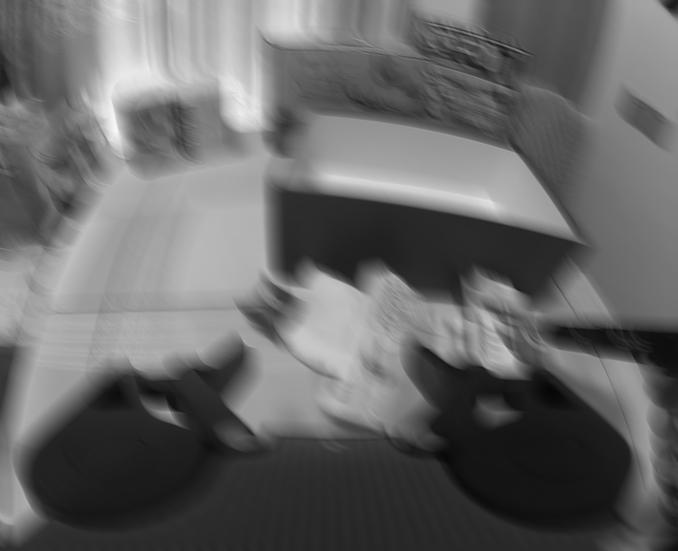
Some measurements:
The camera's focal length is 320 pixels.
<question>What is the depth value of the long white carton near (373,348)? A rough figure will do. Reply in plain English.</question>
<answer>Somewhere near 233 mm.</answer>
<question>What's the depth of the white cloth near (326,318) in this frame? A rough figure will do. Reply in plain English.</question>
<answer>About 266 mm.</answer>
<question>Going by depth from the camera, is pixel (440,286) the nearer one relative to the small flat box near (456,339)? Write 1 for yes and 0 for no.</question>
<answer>0</answer>
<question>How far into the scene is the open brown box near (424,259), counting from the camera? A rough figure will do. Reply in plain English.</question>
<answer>The depth is 296 mm.</answer>
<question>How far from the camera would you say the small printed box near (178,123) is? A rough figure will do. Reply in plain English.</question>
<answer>It's 426 mm away.</answer>
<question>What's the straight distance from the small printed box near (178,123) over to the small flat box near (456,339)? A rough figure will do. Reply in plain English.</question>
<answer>My estimate is 494 mm.</answer>
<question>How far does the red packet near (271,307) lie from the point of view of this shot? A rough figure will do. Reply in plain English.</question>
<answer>I'd say 285 mm.</answer>
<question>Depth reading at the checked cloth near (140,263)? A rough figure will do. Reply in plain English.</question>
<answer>The checked cloth near (140,263) sits about 332 mm away.</answer>
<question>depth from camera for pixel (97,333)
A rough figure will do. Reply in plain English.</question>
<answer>Somewhere near 261 mm.</answer>
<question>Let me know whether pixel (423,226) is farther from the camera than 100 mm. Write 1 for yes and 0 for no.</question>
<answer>1</answer>
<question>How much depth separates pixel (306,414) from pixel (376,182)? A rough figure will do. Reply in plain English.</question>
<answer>About 244 mm further away.</answer>
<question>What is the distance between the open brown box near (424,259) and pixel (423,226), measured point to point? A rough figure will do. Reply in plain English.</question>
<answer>Straight line: 41 mm.</answer>
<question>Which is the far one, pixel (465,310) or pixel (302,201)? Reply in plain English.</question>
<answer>Pixel (465,310) is the more distant one.</answer>
